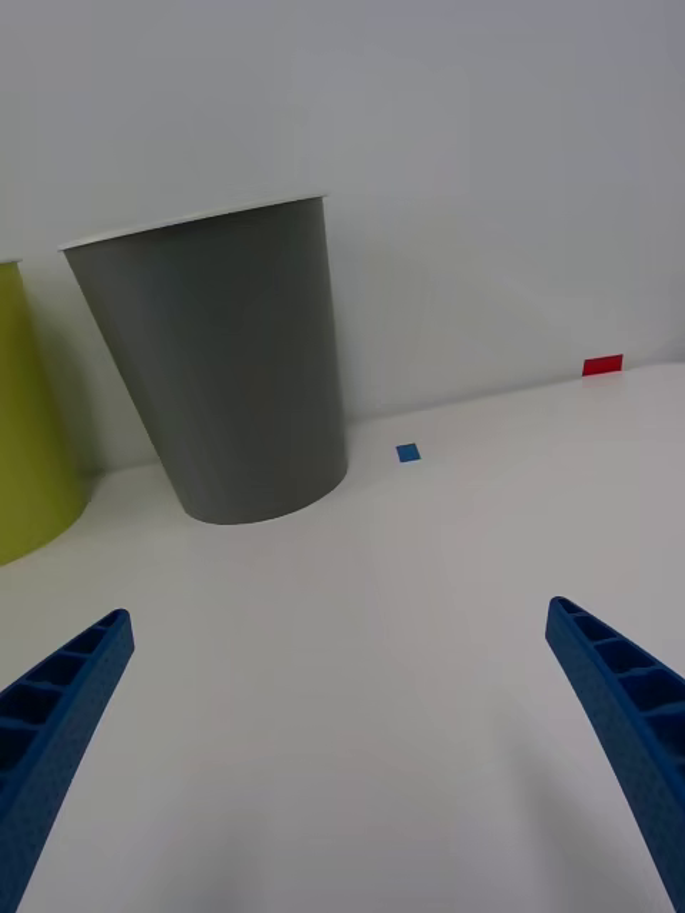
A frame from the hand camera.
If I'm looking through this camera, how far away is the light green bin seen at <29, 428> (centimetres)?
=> 46.1
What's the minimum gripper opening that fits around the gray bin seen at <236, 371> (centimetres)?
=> 16.7
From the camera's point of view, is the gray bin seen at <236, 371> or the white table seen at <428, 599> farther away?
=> gray bin
